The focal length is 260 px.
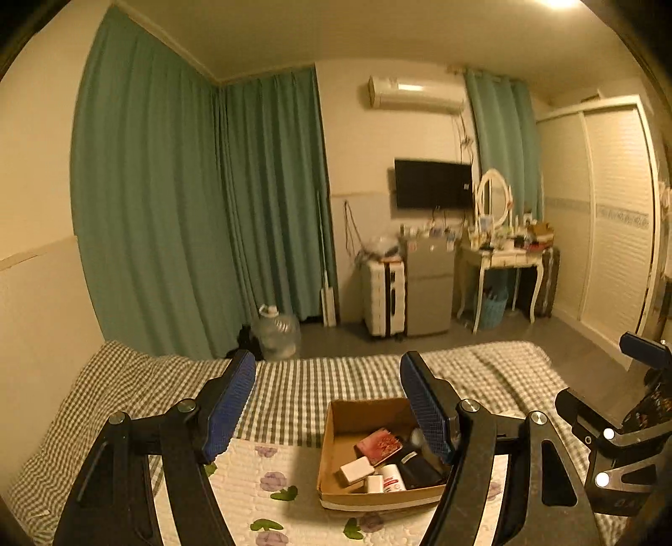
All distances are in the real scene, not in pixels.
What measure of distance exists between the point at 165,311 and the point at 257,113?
183.5 centimetres

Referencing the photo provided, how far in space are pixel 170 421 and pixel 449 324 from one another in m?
2.205

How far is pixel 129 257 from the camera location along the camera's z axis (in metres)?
0.946

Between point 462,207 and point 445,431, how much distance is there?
2328 mm

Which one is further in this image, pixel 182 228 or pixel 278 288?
pixel 278 288

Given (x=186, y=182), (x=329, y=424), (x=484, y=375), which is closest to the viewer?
(x=329, y=424)

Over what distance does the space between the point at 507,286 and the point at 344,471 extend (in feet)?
8.064

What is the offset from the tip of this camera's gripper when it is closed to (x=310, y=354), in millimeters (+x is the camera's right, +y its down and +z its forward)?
(-126, 484, 1828)

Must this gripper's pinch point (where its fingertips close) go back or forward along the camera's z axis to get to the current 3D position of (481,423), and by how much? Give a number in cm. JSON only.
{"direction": "back", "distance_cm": 6.8}

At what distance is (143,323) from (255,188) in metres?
1.501

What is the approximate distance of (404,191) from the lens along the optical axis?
1.951 m

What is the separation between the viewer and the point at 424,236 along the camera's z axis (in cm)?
180.4

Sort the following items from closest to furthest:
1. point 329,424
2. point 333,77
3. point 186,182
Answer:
point 329,424
point 186,182
point 333,77

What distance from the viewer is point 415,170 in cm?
188.1

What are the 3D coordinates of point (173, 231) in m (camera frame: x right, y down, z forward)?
(-0.887, -0.323, 1.286)

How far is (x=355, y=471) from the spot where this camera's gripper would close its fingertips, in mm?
368

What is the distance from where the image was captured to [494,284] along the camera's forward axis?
2008mm

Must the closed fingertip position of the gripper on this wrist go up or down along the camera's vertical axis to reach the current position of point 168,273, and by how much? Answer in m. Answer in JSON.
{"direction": "up", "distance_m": 0.110}

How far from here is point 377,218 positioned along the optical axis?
208.6 centimetres

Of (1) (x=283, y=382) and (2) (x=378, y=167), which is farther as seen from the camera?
(2) (x=378, y=167)

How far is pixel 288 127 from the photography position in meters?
1.924

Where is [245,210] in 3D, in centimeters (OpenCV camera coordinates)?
(-70.9, -67.5, 213.2)

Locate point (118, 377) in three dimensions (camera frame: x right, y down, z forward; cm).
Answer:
(-65.6, 28.5, 57.9)

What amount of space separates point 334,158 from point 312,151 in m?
0.201

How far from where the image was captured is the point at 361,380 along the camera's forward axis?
59.1cm

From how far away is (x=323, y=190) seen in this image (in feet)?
6.783
